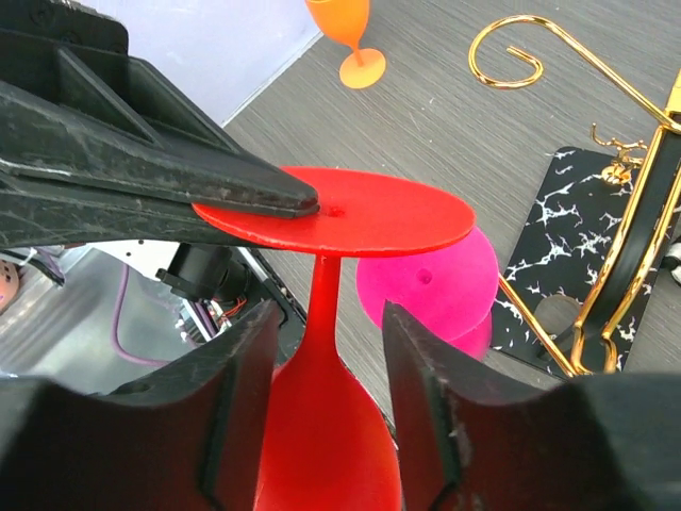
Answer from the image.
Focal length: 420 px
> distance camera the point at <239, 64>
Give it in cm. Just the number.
72.3
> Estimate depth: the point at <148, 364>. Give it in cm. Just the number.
62.0
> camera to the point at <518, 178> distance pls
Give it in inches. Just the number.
20.8
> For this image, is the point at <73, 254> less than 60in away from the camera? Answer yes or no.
yes
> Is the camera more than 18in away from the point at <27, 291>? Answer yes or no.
yes
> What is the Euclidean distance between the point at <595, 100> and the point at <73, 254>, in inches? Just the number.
33.0
